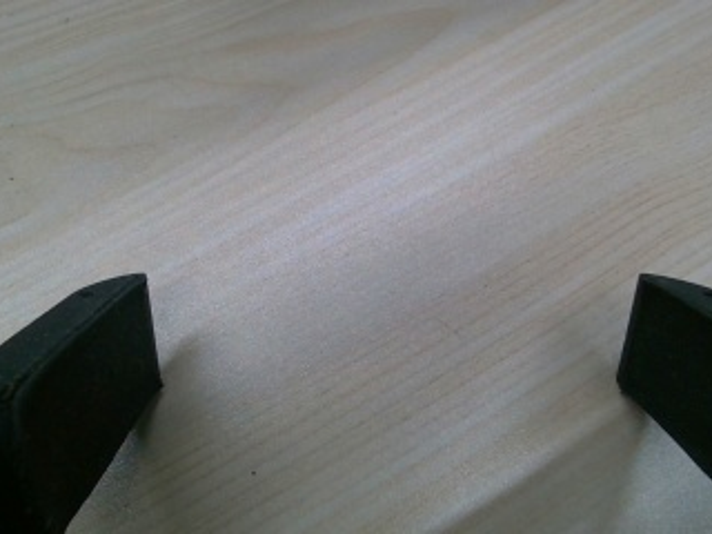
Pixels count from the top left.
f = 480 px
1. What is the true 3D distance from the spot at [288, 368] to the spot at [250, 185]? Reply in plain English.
Just about 1.9 inches.
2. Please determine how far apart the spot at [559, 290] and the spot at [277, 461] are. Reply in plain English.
It comes to 2.9 inches.
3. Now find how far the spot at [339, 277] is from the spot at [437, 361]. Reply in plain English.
My estimate is 1.1 inches.
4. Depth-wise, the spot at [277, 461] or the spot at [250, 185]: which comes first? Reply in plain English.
Should be the spot at [277, 461].
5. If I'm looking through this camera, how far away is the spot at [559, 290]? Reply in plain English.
The camera is 4.4 inches from the spot at [559, 290].
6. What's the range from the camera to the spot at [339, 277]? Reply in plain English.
Roughly 4.4 inches.
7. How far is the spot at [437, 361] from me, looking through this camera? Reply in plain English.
Looks like 4.1 inches.
